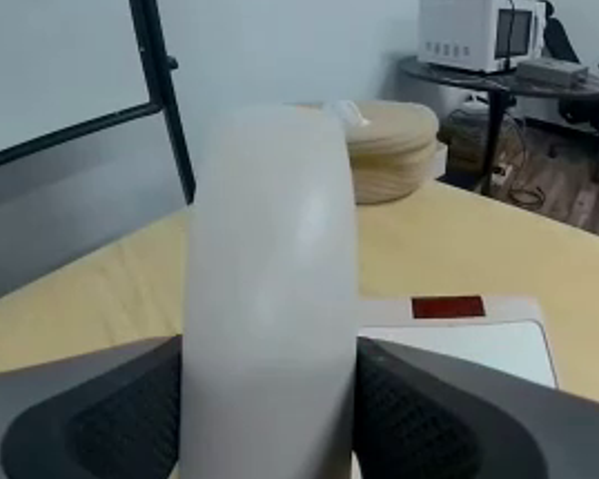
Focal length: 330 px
From the camera, how far is the spot at pixel (163, 18)? Use cm. Spell it out.
sixty-six centimetres
How far does the camera sit from the spot at pixel (107, 197)? Use cm. Spell it out.
seventy-four centimetres
If you measured from the camera, would the spot at pixel (219, 353) or the spot at pixel (566, 281) be closer?
the spot at pixel (219, 353)
How much further from the lens than the spot at pixel (286, 350) is the spot at pixel (352, 21)? Use cm. Spell it out.
ninety-four centimetres
What depth would a depth sensor at the camera report for the spot at pixel (152, 47)? Use cm. Spell it out.
forty-three centimetres
Estimate the real-world distance between the spot at pixel (352, 21) and the spot at pixel (163, 18). Use cm. Spell it out.
sixty-eight centimetres
I need the actual distance from the spot at pixel (152, 47) to the spot at pixel (107, 197), not the on-screen one. Use cm. Spell it out.
forty-four centimetres
